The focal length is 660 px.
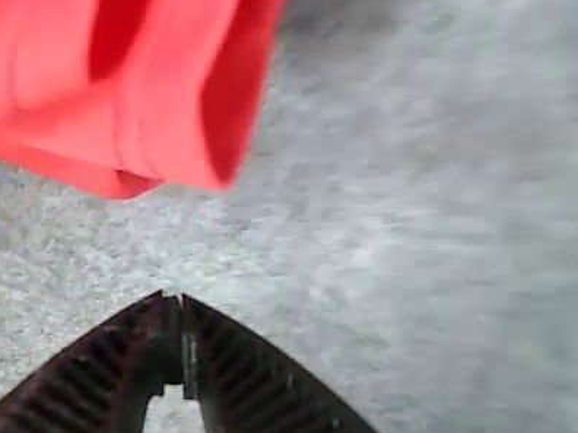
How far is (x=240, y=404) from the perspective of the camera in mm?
102

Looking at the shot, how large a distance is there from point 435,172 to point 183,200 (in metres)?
0.061

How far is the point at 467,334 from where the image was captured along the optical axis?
18.5 cm

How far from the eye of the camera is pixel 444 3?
0.144m

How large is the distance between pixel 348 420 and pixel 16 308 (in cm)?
11.7

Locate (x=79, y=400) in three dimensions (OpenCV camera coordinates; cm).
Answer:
(-3.2, 2.8, 9.8)

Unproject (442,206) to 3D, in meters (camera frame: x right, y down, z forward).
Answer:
(0.037, -0.002, 0.167)

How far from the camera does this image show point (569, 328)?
0.609 feet

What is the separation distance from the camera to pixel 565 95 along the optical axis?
0.508 feet

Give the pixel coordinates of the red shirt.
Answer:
[25, 26]

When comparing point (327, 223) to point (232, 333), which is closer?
point (232, 333)

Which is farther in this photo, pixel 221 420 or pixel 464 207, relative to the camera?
pixel 464 207

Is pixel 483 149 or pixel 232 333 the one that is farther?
pixel 483 149

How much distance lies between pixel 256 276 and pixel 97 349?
69mm

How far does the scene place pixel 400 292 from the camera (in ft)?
0.585

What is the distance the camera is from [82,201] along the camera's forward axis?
0.165 meters

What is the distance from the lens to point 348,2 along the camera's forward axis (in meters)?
0.143

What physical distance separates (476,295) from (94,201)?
0.102m
